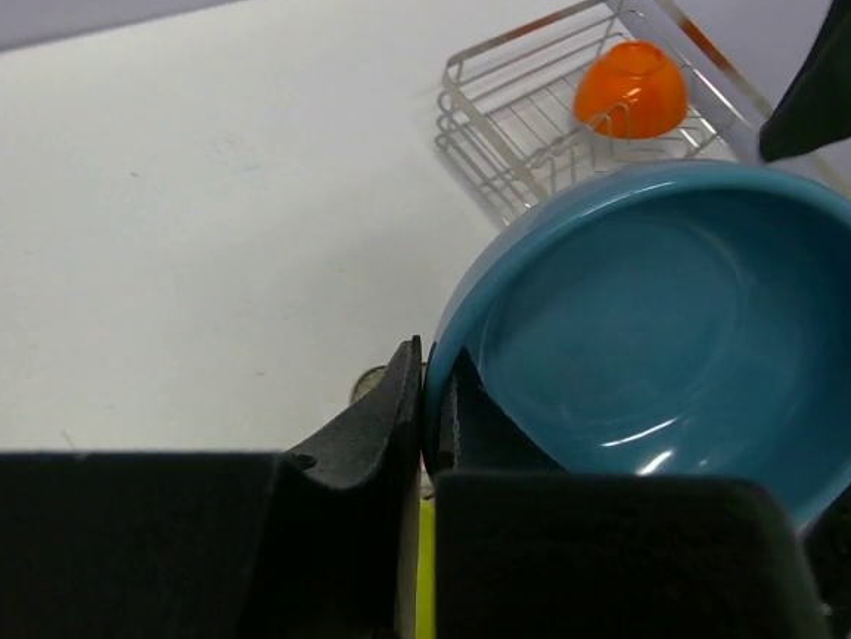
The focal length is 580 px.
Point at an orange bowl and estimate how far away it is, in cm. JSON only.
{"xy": [633, 92], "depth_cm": 54.8}
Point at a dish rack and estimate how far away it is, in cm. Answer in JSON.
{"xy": [515, 89], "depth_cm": 61.6}
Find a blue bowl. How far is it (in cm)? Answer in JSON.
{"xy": [679, 318], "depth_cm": 16.3}
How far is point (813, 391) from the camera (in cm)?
15.7
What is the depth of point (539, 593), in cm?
2.9
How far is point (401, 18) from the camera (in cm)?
62.0
